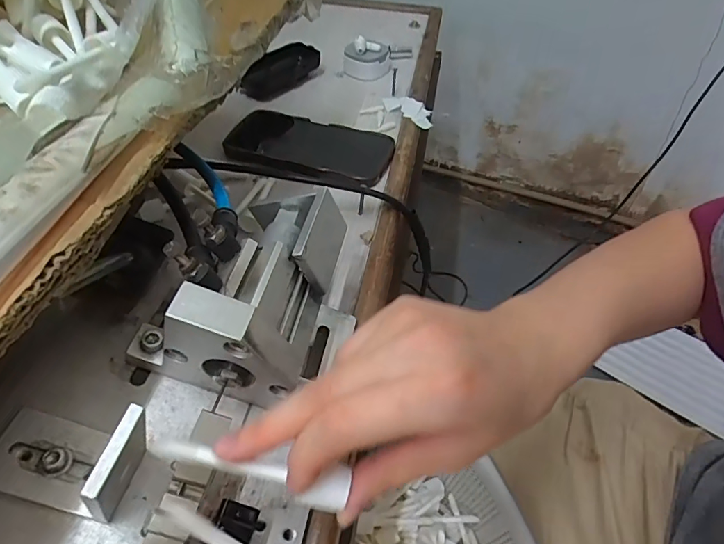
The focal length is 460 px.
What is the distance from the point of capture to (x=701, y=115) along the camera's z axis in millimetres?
855

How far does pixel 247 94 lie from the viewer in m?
0.557

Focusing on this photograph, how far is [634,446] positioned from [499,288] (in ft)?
3.470

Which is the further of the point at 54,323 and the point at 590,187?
the point at 590,187

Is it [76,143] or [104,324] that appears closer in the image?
[76,143]

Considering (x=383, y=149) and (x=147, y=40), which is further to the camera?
(x=383, y=149)

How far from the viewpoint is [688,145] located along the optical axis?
941 millimetres

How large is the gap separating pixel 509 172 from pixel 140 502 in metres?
1.438

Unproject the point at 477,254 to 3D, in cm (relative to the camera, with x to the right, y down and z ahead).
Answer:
(36.0, -5.5, 142.2)

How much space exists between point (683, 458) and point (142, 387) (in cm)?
40.2

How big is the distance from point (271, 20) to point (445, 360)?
0.931 feet

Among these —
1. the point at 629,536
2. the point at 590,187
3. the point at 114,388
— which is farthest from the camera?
the point at 590,187

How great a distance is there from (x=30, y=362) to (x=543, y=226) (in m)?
1.510

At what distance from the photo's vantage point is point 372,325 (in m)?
0.209

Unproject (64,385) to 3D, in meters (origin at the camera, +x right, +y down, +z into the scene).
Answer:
(-0.151, 0.057, 0.232)

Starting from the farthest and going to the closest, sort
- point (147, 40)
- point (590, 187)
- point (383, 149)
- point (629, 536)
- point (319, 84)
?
1. point (590, 187)
2. point (319, 84)
3. point (383, 149)
4. point (629, 536)
5. point (147, 40)

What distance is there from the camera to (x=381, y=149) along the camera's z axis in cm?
47.6

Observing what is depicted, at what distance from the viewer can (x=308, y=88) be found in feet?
1.889

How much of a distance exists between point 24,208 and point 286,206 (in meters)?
0.150

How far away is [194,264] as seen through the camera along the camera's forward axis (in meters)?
0.223

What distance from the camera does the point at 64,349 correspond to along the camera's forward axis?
0.794 feet

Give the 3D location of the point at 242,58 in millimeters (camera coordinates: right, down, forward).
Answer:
(-77, -139, 297)

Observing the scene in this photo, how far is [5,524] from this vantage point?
19.7 centimetres
